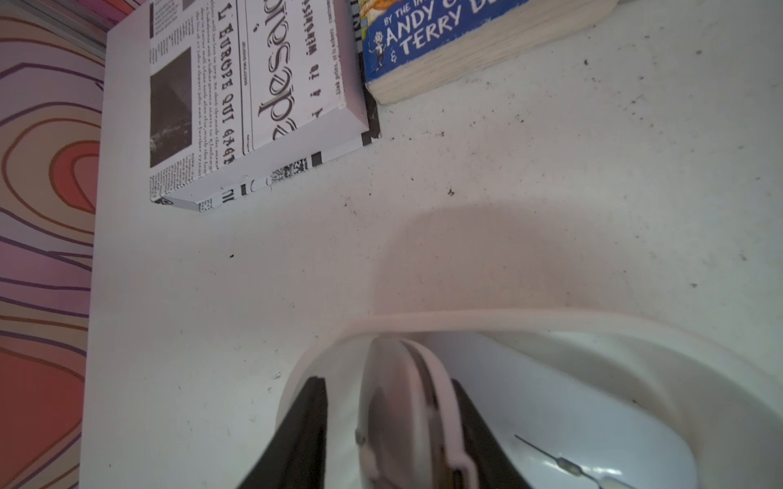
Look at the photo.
[request] Project the fingertip-to-books at (423, 38) vector onto the approach axis: how long is it in cm? Round it.
[reply] 11 cm.
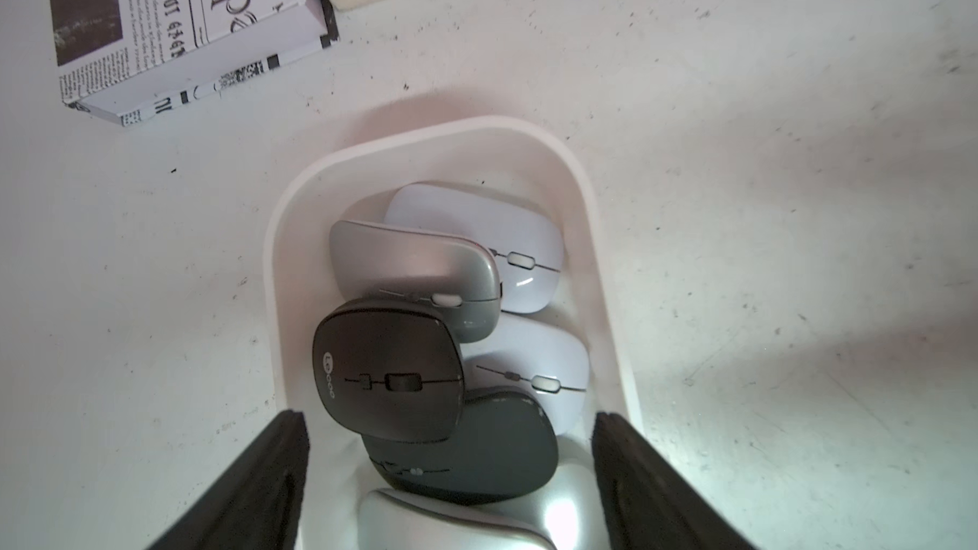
[request] Project the fingertip-to-black mouse at (391, 368) vector onto the approach axis: how long is it in cm? Round it.
[reply] 6 cm.
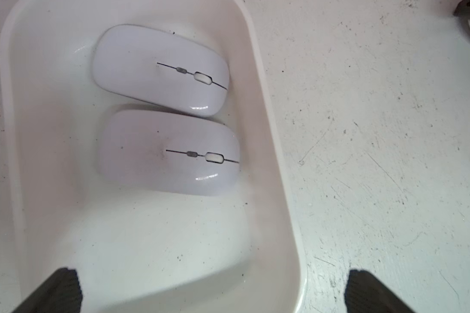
[request] Project the fingertip-to-storage box at (272, 139) vector onto the approach axis: how long is it in cm? Round it.
[reply] 11 cm.
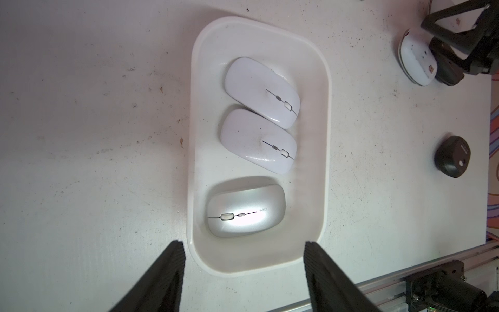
[request] Project the fingertip-to-silver mouse vector onto the approach axis: how long is it in cm? Round it.
[reply] 10 cm.
